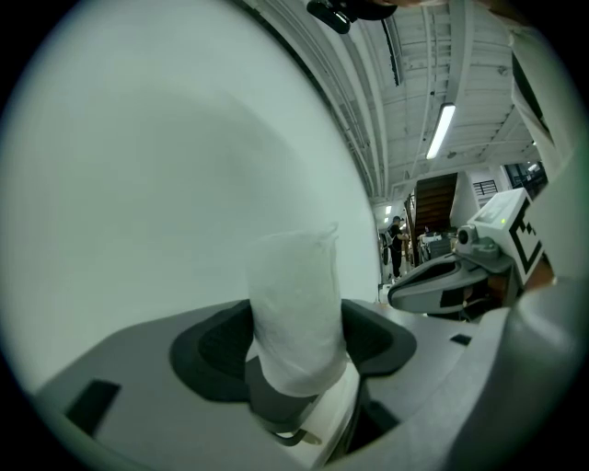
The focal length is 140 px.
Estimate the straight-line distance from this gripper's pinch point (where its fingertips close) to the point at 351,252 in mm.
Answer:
529

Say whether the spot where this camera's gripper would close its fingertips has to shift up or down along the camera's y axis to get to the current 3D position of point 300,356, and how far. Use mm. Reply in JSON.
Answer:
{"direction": "down", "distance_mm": 28}

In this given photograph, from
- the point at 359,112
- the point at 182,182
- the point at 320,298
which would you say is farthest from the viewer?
the point at 359,112

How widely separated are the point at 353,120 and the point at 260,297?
1.889 m

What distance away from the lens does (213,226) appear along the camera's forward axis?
126 millimetres

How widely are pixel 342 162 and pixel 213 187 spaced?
0.954 m

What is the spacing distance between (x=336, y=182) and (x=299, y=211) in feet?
1.293

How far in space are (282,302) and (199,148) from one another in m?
0.168

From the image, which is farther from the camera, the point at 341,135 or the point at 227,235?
the point at 341,135

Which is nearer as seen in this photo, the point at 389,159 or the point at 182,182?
the point at 182,182

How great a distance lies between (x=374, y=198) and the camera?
3279 millimetres

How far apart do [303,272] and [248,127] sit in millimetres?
230

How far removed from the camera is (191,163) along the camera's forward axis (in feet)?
0.361

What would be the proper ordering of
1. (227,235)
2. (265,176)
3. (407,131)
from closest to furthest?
(227,235), (265,176), (407,131)

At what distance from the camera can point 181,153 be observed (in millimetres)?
101

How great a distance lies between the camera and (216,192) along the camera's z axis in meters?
0.132

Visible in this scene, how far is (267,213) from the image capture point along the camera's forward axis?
0.192m

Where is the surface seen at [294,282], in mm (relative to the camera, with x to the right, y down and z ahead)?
(-1, 29, 80)

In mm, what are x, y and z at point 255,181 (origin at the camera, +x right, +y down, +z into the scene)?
(-56, -73, 181)

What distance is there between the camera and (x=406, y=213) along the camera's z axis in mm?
4190

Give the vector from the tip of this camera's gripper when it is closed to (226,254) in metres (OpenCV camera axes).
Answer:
(-0.079, -0.033, 0.023)

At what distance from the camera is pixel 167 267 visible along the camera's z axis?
0.282ft

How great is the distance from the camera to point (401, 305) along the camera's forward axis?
0.118m

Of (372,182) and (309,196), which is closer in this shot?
(309,196)

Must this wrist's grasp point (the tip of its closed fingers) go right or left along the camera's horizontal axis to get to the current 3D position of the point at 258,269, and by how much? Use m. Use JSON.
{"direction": "left", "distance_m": 0.031}

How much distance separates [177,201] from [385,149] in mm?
2357

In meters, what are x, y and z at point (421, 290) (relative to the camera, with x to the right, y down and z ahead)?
(0.121, 0.054, 0.102)
